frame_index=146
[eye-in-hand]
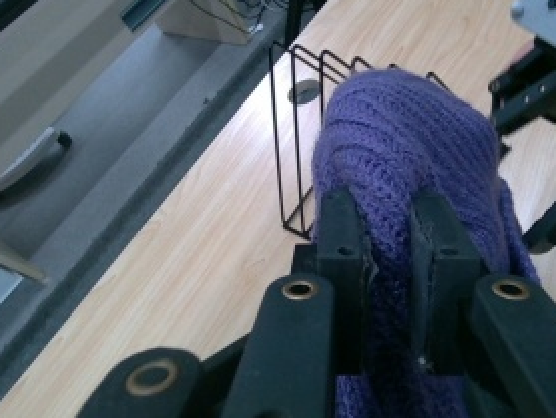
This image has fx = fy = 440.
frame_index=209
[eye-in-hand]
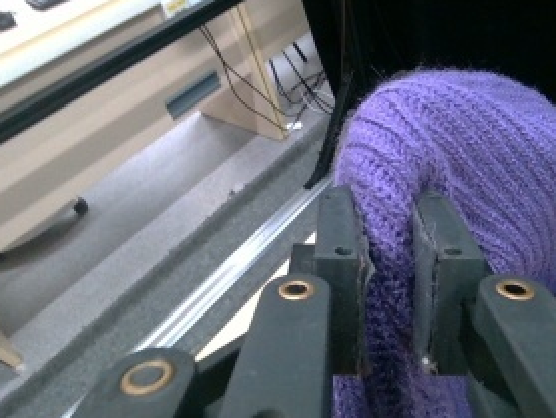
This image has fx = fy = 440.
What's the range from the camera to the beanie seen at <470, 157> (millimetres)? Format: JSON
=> {"answer_mm": 113}
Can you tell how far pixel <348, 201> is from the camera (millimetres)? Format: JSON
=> {"answer_mm": 96}
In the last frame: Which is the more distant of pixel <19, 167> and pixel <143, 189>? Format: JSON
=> {"answer": "pixel <143, 189>"}
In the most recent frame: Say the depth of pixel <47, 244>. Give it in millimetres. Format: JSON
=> {"answer_mm": 1739}
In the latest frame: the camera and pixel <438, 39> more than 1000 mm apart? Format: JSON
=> {"answer": true}
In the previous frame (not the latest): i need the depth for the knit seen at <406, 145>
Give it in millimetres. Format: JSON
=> {"answer_mm": 107}
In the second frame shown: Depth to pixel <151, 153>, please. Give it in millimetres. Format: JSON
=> {"answer_mm": 1972}
